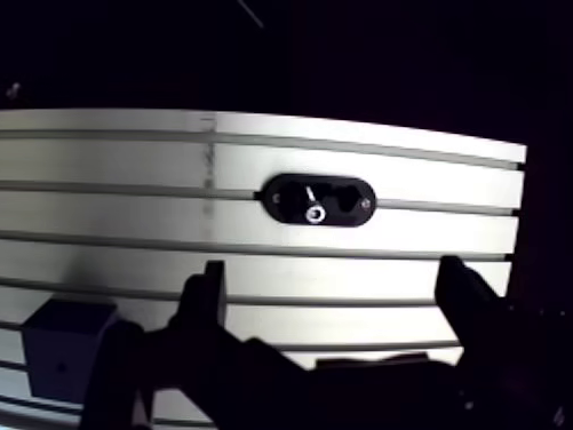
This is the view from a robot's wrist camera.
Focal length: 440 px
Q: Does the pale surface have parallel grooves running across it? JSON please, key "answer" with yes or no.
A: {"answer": "yes"}
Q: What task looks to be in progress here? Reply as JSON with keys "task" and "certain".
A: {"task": "gripper positioned over a slotted metal surface, possibly to work with the fixture mounted on it", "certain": false}
Q: How far away does the spot at pixel x=243, y=261 sit from the point where this was shot? Use a full sentence.
A: From the look of it, the spot at pixel x=243, y=261 is 15.9 inches from the camera.
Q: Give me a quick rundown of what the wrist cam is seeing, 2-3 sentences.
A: A pale slotted metal surface is seen against a dark background, with a black rounded plate mounted on it that has a small shiny ring-shaped piece. The dark gripper jaws reach in from the bottom of the frame. A dark box-shaped object sits at the lower left.
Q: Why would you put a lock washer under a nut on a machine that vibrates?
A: A lock washer helps keep the nut from working loose under vibration.
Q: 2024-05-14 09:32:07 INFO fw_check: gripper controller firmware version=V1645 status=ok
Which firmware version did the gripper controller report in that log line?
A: The gripper controller reported firmware version V1645.
